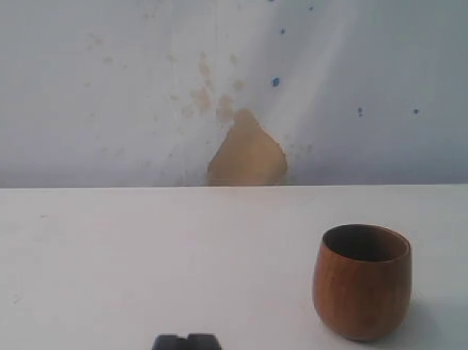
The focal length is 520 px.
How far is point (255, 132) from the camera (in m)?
0.746
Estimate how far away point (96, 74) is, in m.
0.715
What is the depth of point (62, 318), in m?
0.444
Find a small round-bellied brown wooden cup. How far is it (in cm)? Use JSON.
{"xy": [362, 281], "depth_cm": 37.2}
